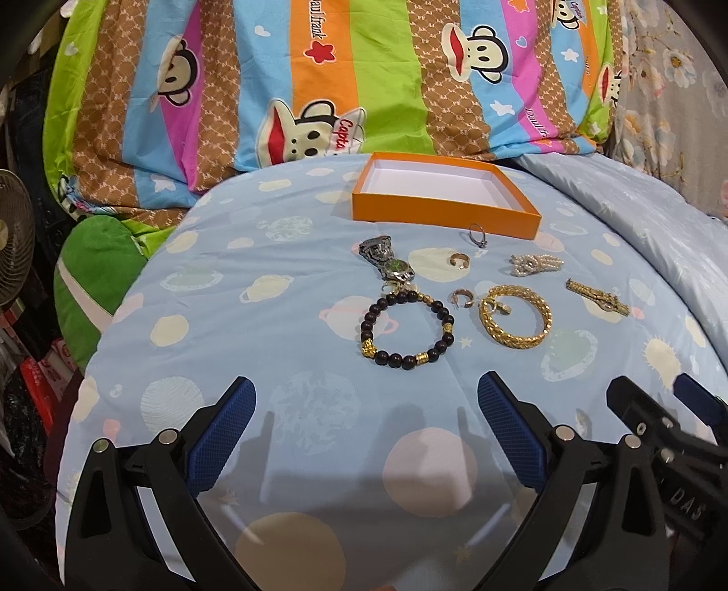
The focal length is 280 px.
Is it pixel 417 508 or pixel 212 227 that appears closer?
pixel 417 508

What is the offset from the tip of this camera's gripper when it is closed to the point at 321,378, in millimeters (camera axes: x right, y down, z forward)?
(-24, 13, 25)

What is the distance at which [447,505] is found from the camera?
0.10m

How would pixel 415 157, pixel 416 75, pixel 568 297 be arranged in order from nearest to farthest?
pixel 568 297, pixel 415 157, pixel 416 75

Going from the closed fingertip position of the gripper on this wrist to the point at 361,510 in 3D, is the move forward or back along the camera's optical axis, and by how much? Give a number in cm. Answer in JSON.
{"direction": "back", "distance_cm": 3.0}

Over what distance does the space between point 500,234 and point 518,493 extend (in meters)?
0.25

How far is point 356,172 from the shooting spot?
0.41 meters

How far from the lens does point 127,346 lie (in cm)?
16.3

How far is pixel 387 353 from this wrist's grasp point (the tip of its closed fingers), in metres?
0.04

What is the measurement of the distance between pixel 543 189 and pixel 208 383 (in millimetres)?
563

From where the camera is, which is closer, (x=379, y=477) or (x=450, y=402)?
(x=379, y=477)

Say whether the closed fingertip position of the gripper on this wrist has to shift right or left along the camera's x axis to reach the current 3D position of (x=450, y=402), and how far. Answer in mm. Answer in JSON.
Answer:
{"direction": "right", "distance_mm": 48}

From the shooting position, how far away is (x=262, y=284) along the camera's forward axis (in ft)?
0.72

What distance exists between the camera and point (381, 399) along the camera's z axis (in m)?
0.14

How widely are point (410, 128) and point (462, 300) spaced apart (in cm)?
45.6

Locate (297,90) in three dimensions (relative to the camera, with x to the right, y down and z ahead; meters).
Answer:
(-0.126, -0.388, 0.416)

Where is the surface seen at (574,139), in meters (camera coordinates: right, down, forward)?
(0.637, -0.471, 0.565)

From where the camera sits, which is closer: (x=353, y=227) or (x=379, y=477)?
(x=379, y=477)

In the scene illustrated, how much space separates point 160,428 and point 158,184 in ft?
1.66

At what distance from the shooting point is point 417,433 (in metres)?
0.13

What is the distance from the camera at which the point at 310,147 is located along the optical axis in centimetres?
47.5

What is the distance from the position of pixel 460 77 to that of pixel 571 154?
39.4 centimetres

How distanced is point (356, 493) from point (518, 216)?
0.920 ft

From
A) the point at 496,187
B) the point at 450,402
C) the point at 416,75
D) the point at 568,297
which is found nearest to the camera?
the point at 450,402

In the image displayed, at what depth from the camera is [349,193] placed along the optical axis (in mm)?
351

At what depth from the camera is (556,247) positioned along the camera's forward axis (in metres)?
0.26

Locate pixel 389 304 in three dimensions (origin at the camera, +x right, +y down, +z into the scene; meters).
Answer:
(0.018, 0.006, 0.198)
